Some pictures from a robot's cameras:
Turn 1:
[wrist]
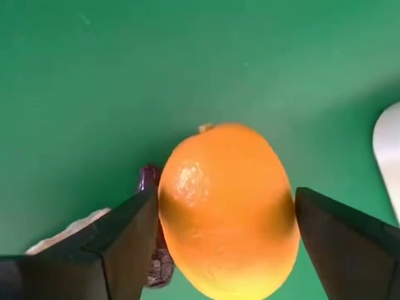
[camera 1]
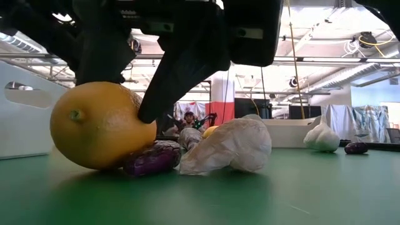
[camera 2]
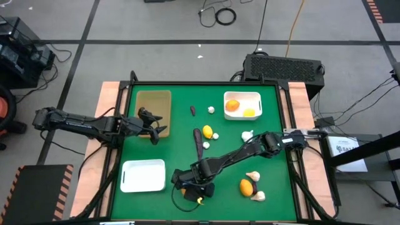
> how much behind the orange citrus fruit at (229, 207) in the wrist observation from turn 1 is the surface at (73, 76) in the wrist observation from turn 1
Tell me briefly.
Depth difference is 41 millimetres.
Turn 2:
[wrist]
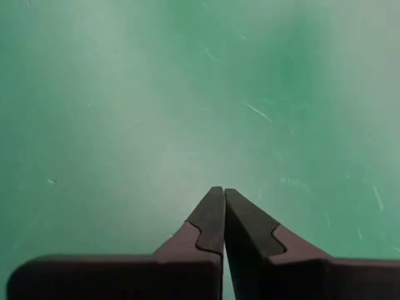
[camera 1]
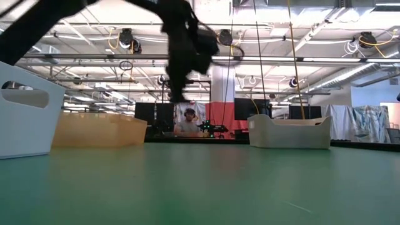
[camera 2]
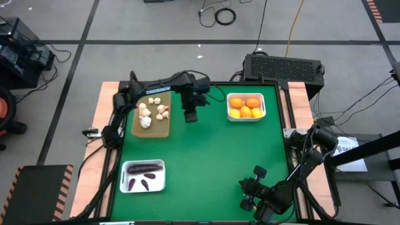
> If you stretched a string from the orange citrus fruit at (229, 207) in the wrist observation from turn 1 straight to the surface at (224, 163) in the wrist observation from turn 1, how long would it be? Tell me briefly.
15 millimetres
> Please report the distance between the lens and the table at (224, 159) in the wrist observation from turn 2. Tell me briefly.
Estimated at 179 millimetres.
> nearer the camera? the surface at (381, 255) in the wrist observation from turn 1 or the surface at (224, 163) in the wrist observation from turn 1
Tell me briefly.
Looks like the surface at (381, 255) in the wrist observation from turn 1.
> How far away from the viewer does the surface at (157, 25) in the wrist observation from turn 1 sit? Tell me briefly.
144 millimetres, roughly.
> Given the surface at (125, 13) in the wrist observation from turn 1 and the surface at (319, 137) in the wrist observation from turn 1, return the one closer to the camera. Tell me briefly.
The surface at (125, 13) in the wrist observation from turn 1 is nearer the lens.
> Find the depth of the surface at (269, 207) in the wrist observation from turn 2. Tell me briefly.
The camera is 171 millimetres from the surface at (269, 207) in the wrist observation from turn 2.
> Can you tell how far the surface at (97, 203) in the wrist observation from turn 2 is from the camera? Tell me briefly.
156 millimetres.
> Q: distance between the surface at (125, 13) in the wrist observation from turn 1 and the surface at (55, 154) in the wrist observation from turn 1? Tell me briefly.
~80 millimetres
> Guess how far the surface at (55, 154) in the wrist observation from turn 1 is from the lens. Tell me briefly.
Approximately 131 millimetres.
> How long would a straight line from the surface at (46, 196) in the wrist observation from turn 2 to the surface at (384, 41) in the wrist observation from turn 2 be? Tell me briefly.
That's roughly 310 millimetres.
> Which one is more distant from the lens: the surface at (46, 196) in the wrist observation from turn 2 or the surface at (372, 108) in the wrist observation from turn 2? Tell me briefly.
The farther one is the surface at (372, 108) in the wrist observation from turn 2.
